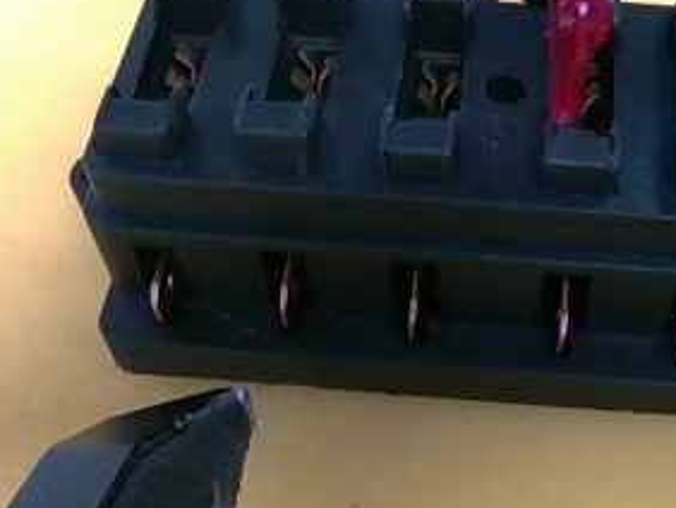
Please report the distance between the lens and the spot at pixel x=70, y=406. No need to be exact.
It's roughly 0.12 metres from the lens.
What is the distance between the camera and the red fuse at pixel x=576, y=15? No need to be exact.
Somewhere near 0.10 metres.
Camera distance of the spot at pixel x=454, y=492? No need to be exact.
About 0.11 metres from the camera.
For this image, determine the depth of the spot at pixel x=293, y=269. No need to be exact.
It's 0.11 metres away.
